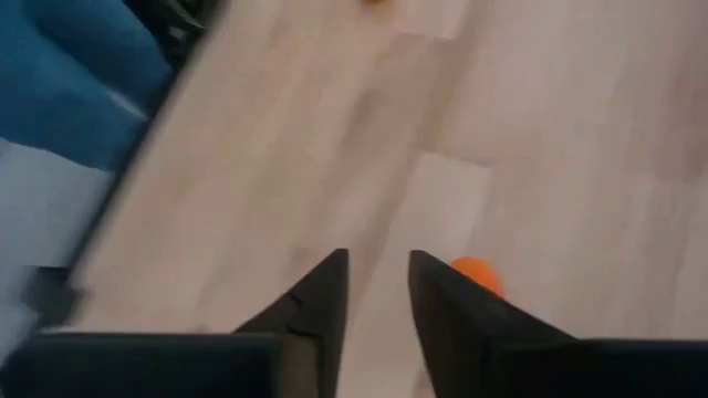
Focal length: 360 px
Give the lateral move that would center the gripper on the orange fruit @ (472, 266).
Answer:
1.9 in to the right to line up with the orange fruit @ (472, 266).
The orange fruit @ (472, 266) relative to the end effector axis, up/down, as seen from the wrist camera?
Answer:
Just 1.5 in down.
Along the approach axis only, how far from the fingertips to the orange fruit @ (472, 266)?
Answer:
The orange fruit @ (472, 266) is 2.3 in ahead.
